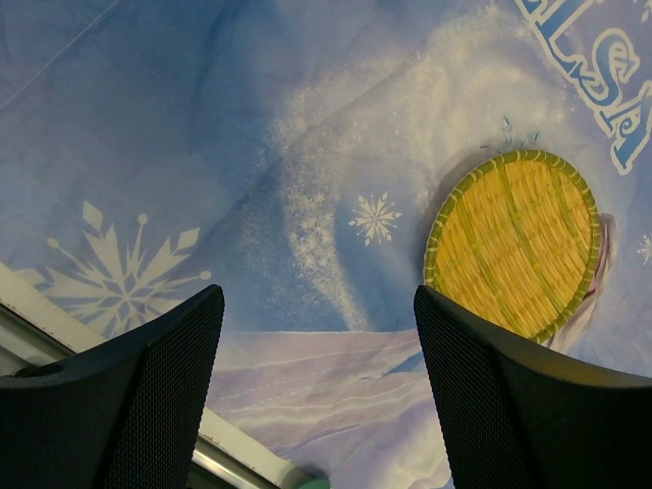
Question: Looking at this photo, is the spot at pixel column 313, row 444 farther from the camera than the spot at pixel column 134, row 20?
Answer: Yes.

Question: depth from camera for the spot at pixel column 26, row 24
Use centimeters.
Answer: 22.6 centimetres.

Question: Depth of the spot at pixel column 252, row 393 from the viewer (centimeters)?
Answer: 30.8 centimetres.

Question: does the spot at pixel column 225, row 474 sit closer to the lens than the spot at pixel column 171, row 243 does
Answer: No.

